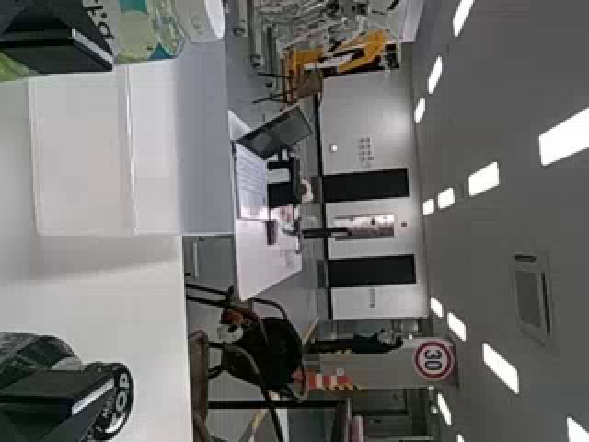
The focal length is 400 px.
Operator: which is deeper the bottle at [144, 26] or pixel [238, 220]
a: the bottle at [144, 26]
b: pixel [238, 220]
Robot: b
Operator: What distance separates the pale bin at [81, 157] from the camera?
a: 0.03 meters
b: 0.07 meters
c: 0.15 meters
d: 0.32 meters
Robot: d
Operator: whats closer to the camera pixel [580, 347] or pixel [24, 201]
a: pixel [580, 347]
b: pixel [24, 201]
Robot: b
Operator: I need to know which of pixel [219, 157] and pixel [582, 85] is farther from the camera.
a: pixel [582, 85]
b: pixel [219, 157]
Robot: a
